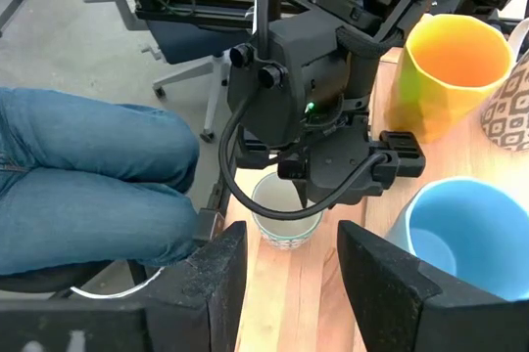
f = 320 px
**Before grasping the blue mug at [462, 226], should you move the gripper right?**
Yes

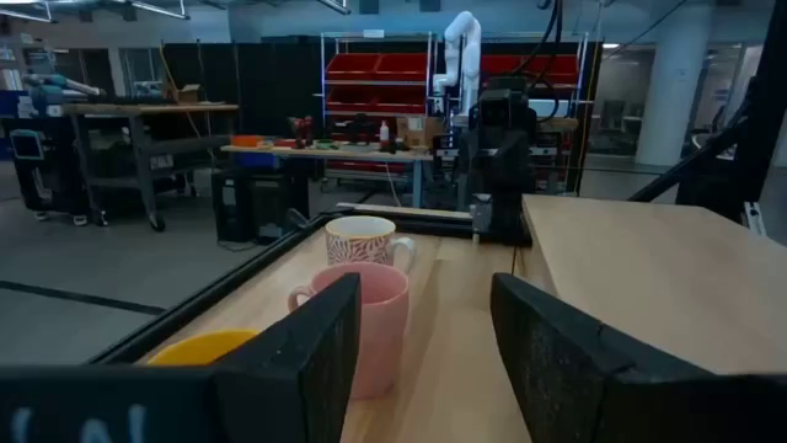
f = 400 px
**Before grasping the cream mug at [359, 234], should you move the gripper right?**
No

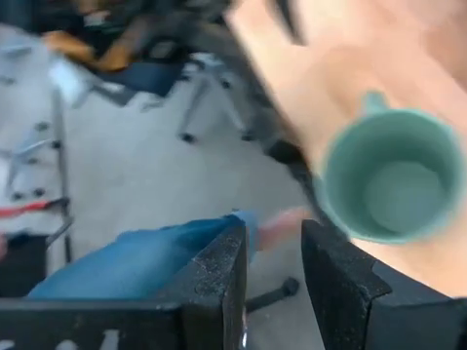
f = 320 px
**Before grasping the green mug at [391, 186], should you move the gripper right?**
Yes

